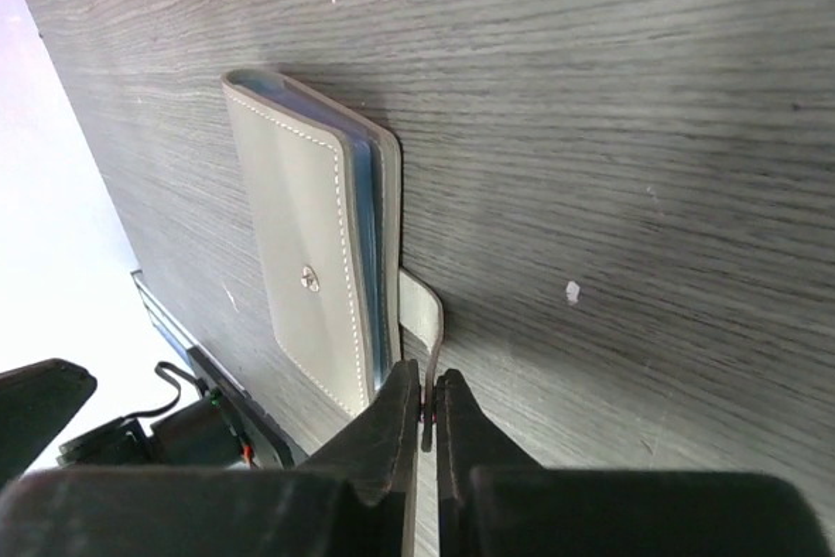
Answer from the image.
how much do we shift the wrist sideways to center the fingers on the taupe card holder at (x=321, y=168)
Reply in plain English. Around 2.8 cm left.
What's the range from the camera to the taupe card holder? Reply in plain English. Its depth is about 14.2 cm.
